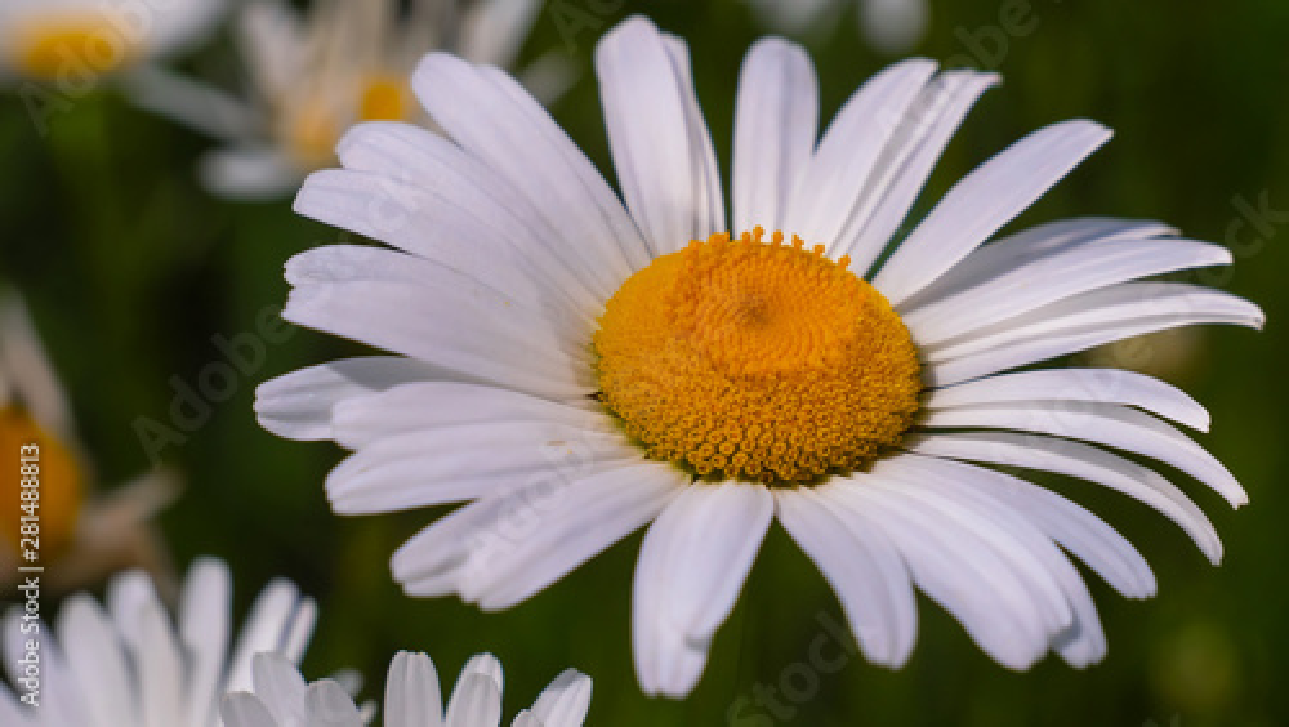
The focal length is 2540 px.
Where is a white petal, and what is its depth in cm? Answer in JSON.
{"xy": [1084, 328], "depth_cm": 14.4}
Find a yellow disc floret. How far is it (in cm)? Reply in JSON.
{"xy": [756, 362], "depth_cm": 13.8}
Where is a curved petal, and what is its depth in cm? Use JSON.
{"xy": [1104, 434], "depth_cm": 13.5}
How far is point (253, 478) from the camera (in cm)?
20.7
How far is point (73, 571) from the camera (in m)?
0.179
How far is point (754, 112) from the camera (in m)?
0.155
